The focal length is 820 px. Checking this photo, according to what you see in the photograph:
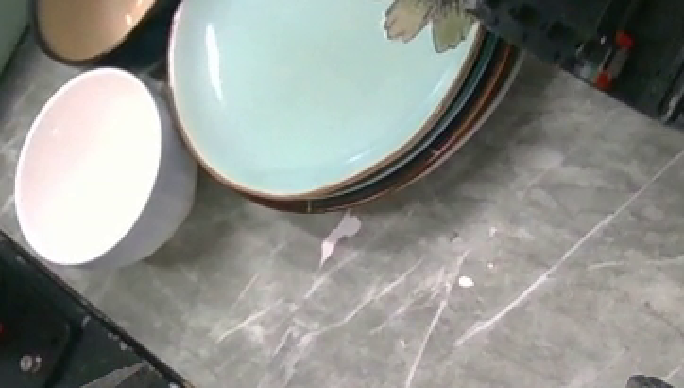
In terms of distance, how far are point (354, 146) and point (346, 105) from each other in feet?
0.093

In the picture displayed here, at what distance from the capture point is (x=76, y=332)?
54.6 centimetres

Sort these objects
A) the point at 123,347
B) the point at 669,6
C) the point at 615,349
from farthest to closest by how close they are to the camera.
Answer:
the point at 123,347
the point at 615,349
the point at 669,6

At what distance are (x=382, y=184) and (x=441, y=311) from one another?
0.235 ft

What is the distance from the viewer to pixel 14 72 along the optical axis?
0.662 m

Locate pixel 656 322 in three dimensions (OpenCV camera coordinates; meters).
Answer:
(0.144, 0.058, 0.359)

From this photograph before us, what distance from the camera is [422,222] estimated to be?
43.8 centimetres

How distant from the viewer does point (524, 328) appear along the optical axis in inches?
15.43

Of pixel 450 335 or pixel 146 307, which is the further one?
pixel 146 307

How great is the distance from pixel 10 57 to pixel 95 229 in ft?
0.824

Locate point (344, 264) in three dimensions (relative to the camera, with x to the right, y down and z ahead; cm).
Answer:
(0.2, 3.9, 45.7)

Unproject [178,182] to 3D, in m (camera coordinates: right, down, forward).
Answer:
(-0.090, -0.005, 0.470)

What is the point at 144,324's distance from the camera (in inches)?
20.63

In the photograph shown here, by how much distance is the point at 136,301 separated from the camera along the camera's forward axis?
1.744ft

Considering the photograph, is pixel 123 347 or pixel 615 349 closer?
pixel 615 349

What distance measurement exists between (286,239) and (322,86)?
0.091 meters

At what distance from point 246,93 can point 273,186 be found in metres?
0.070

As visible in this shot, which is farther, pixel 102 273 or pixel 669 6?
pixel 102 273

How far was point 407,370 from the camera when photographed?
41.8cm

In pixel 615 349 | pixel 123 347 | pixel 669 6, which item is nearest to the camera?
pixel 669 6

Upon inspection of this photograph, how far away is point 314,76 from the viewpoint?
462 millimetres

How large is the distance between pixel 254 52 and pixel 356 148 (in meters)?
0.100

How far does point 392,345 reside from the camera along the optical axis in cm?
42.7
